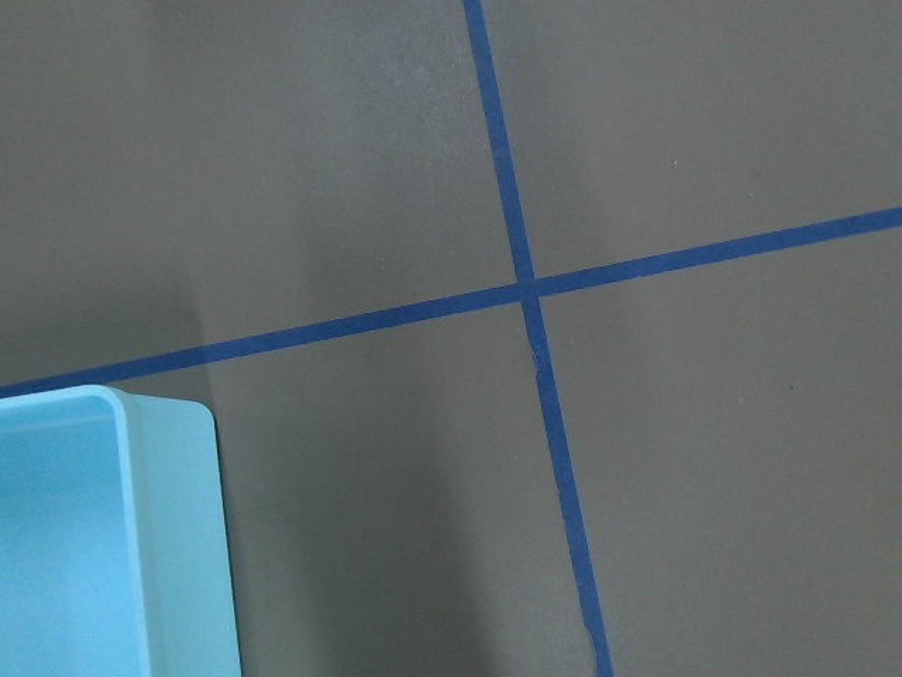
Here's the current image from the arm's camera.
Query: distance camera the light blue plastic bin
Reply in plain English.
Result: The picture puts the light blue plastic bin at a depth of 37.0 cm.
